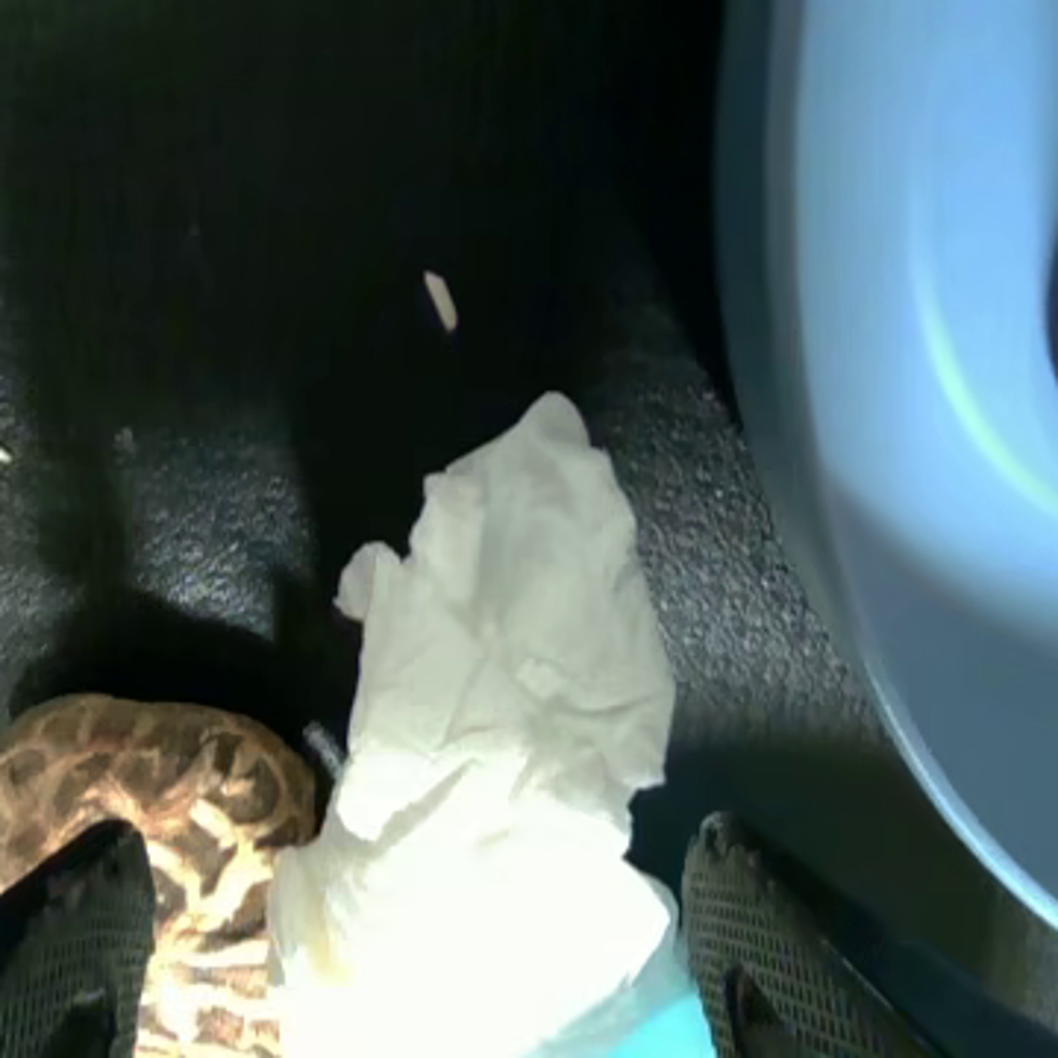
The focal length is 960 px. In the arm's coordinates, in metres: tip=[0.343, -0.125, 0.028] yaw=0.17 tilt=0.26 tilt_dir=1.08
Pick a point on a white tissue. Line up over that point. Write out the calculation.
White tissue: pixel (468, 921)
Spot straight below the gripper: (411, 868)
Offset right in the image ~ 0.005 m
Offset up in the image ~ -0.004 m
Image right, in the arm's axes = (cos(yaw), sin(yaw)) = (cos(0.17), sin(0.17)) = (0.986, 0.169)
Image up, in the arm's axes = (-sin(yaw), cos(yaw)) = (-0.169, 0.986)
Move = offset right * image right + offset up * image up = 0.005 * (0.986, 0.169) + (-0.004) * (-0.169, 0.986) = (0.006, -0.003) m
Goal = tip + move = (0.343, -0.125) + (0.006, -0.003) = (0.349, -0.128) m
Length of the move = sqrt(0.006**2 + (-0.003)**2) = 0.007 m
Lined up before moving (within 0.02 m)? 0.007 < 0.02, so yes
